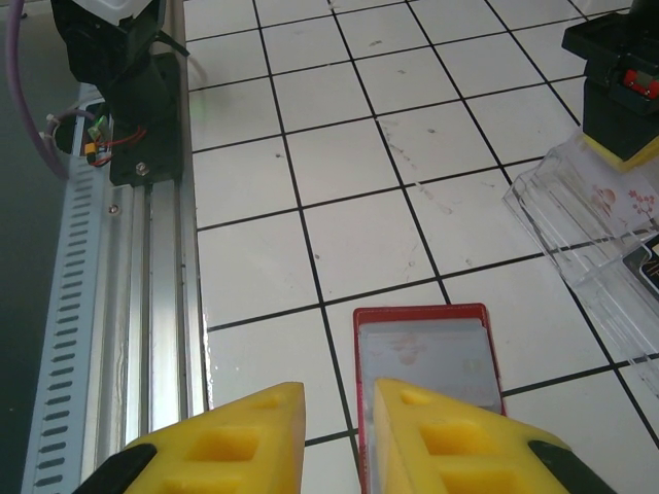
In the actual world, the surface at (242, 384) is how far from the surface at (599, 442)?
~25.3 cm
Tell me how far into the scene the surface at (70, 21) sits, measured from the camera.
~33.4 cm
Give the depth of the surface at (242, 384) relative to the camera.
~30.6 cm
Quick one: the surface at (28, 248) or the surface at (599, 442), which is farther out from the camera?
the surface at (28, 248)
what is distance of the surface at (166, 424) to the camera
~29.5 cm
